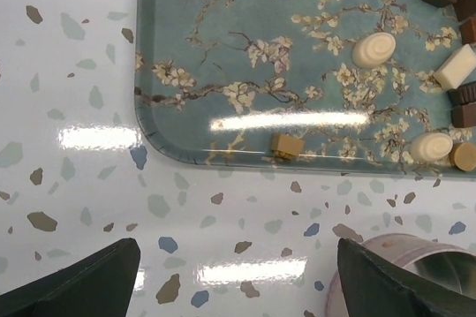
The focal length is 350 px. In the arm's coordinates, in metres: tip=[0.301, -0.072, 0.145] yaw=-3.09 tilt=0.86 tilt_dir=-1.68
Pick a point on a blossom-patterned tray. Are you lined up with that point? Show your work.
Blossom-patterned tray: at (245, 53)
Going straight down, the gripper lands at: (212, 219)
Gap right in the image ≈ 0.024 m
Gap up in the image ≈ 0.133 m
Image right, in the arm's axes = (cos(yaw), sin(yaw)) = (cos(-3.09), sin(-3.09)) = (-0.999, -0.052)
Image up, in the arm's axes = (-sin(yaw), cos(yaw)) = (0.052, -0.999)
Move = gap right · image right + gap up · image up = 0.024 · (-0.999, -0.052) + 0.133 · (0.052, -0.999) = (-0.017, -0.134) m
New position = tip + move = (0.301, -0.072) + (-0.017, -0.134) = (0.284, -0.206) m
Distance to move = √((-0.017)² + (-0.134)²) = 0.135 m
Lined up (within 0.02 m)? 0.135 ≥ 0.02, so no
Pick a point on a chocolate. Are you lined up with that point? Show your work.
Chocolate: at (468, 93)
Going straight down, the gripper lands at: (212, 219)
Gap right in the image ≈ 0.218 m
Gap up in the image ≈ 0.108 m
Image right, in the arm's axes = (cos(yaw), sin(yaw)) = (cos(-3.09), sin(-3.09)) = (-0.999, -0.052)
Image up, in the arm's axes = (-sin(yaw), cos(yaw)) = (0.052, -0.999)
Move = gap right · image right + gap up · image up = 0.218 · (-0.999, -0.052) + 0.108 · (0.052, -0.999) = (-0.212, -0.119) m
New position = tip + move = (0.301, -0.072) + (-0.212, -0.119) = (0.089, -0.191) m
Distance to move = √((-0.212)² + (-0.119)²) = 0.243 m
Lined up (within 0.02 m)? 0.243 ≥ 0.02, so no
